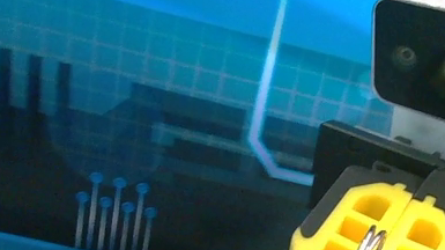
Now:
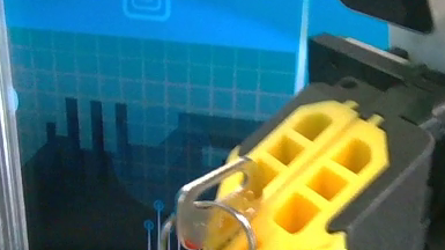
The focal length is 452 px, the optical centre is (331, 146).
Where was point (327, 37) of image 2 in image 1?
moved
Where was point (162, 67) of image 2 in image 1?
[118, 31]
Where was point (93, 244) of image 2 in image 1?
[13, 211]
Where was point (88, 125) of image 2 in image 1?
[23, 81]
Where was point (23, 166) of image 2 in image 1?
out of view
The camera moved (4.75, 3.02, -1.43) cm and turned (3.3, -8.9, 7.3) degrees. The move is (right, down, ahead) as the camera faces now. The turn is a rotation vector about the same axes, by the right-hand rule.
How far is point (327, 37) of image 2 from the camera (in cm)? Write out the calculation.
Match in image 1: it moved, so can't triangulate
Depth ≈ 17.6 cm
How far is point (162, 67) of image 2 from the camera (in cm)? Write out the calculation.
Match in image 1: (118, 31)
Lens distortion: small
Without the rotation = (118, 31) rotated by (-3.3, 8.9, -7.3) degrees = (190, 86)
Parallax in x = 190 - 162 = 28 px
Pixels from centre = 190 - 331 = -141 px
Depth = (focal length · move right - pixels from centre · move ahead) / parallax = (452 · 4.75 - (-141) · (-1.43)) / 28 = (2147 - 201.63) / 28 = 1945.37 / 28 = 69.5 cm
